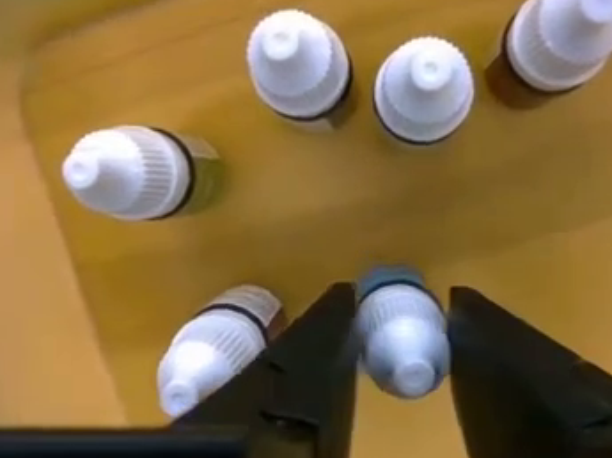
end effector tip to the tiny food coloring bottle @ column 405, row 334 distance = 1.6 centimetres
